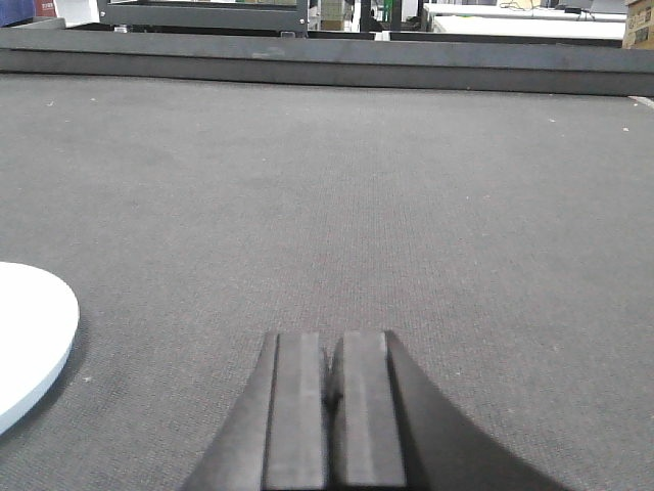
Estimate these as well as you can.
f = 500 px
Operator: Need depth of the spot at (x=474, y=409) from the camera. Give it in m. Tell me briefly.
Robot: In camera coordinates, the spot at (x=474, y=409) has a depth of 0.277 m.
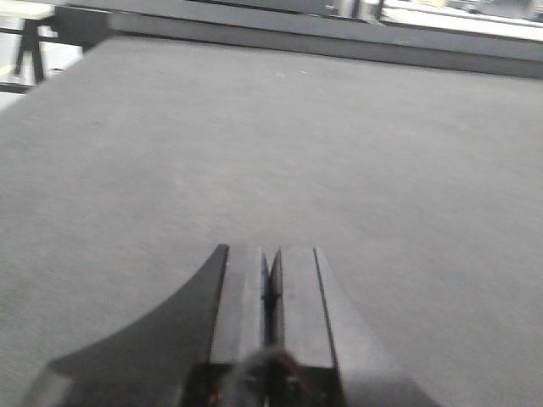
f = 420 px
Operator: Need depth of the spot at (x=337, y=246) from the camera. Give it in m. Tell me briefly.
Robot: In camera coordinates, the spot at (x=337, y=246) has a depth of 0.337 m.
